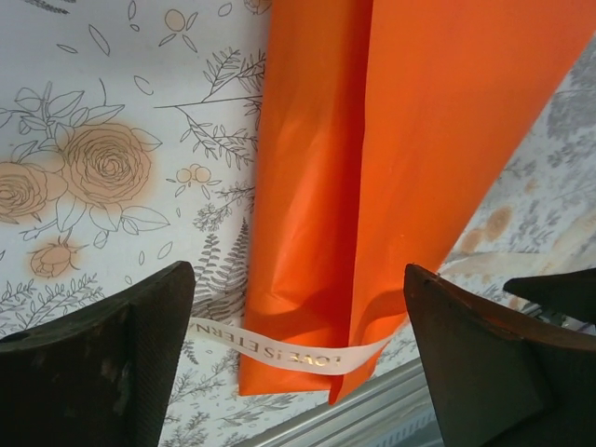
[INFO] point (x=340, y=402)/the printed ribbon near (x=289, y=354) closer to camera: The printed ribbon near (x=289, y=354)
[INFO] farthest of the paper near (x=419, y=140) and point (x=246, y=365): Point (x=246, y=365)
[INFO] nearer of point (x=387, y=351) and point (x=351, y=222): Point (x=351, y=222)
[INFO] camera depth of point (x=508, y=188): 14 in
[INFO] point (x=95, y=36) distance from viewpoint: 6 in
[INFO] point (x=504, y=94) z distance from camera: 10 in
